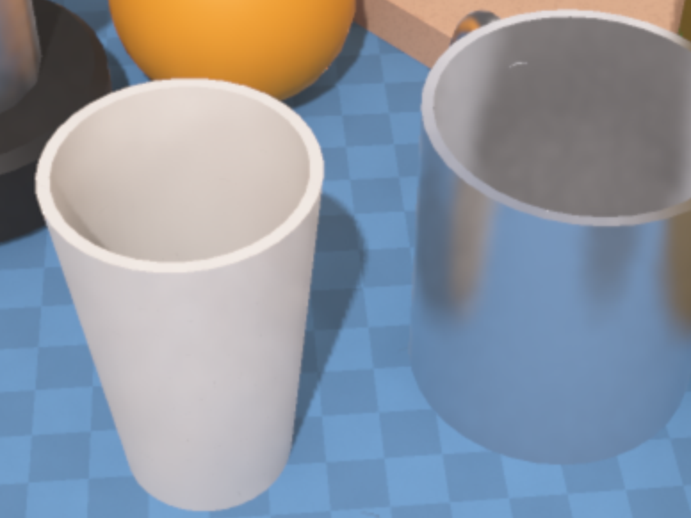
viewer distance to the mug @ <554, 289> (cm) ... 36.9
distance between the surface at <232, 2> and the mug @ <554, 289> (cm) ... 15.9
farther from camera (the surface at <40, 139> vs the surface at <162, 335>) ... surface at <40, 139>
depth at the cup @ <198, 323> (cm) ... 34.2
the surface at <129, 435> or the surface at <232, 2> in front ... surface at <129, 435>
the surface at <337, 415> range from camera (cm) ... 43.1
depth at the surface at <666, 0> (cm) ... 53.7
